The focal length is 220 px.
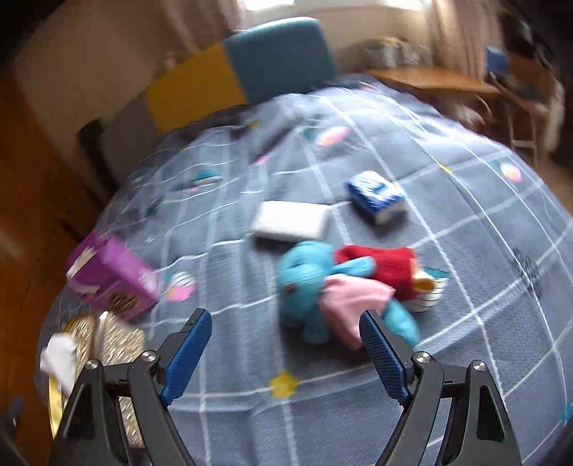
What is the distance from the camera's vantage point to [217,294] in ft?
0.912

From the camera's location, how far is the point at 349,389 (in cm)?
16.5

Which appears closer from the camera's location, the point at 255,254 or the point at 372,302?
the point at 372,302

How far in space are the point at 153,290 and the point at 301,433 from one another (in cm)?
28.5

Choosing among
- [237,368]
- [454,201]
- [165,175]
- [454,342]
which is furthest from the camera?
[165,175]

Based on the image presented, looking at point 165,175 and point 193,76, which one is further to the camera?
point 193,76

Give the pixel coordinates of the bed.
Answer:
(484, 287)

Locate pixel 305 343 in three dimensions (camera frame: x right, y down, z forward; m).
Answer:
(0.021, 0.094, 0.208)

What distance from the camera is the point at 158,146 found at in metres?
0.701

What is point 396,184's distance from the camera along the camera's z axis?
0.937ft

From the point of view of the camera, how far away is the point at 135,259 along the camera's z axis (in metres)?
0.285

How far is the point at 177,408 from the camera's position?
192mm

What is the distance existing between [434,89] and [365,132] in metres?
0.485

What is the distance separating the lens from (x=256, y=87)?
64.6 centimetres

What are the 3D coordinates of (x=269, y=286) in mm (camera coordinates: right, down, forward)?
(-18, 43, 261)

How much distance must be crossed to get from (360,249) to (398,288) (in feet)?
0.212

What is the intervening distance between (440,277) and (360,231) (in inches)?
4.52

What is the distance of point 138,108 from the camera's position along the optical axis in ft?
2.089
